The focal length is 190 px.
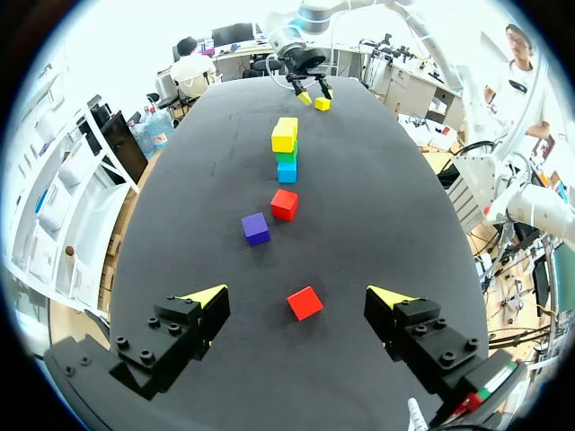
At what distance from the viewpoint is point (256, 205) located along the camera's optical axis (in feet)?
0.97

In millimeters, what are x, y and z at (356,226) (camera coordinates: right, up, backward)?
(91, -11, -278)

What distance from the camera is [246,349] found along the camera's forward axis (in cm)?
18.5

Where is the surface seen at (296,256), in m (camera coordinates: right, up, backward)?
(0.000, -0.050, -0.253)

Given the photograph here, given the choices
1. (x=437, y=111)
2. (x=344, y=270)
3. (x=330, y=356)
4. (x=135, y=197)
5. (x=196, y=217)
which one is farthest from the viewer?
(x=437, y=111)

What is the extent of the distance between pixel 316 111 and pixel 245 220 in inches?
15.54

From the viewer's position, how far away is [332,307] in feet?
0.71

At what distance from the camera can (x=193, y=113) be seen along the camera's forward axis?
0.49m

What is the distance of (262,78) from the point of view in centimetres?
65.5

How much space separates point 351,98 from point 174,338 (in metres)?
0.71

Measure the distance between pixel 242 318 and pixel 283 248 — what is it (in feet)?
0.36

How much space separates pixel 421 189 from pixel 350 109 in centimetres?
32.8

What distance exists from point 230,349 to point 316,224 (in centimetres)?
21.4

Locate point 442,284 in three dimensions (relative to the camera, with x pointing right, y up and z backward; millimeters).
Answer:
(234, -103, -223)

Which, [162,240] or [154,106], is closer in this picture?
[162,240]

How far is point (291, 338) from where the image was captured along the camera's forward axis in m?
0.20

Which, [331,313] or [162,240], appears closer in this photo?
[331,313]

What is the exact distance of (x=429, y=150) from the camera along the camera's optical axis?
65.59 inches

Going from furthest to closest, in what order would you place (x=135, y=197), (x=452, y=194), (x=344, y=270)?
(x=135, y=197) → (x=452, y=194) → (x=344, y=270)

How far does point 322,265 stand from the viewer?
246 millimetres

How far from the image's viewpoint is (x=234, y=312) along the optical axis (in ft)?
0.69

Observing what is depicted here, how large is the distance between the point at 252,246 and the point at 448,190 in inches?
29.60

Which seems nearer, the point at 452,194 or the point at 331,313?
the point at 331,313
